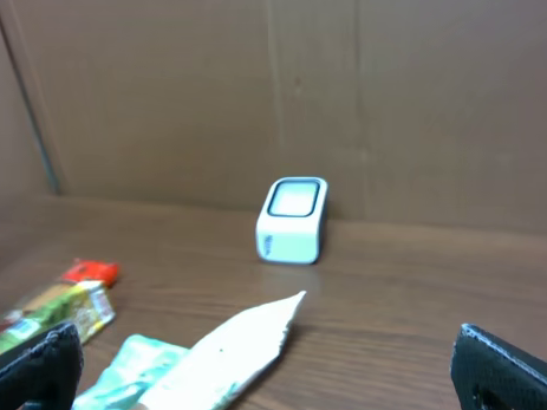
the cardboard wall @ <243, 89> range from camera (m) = 0.681
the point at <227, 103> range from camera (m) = 0.706
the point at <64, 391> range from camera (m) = 0.087
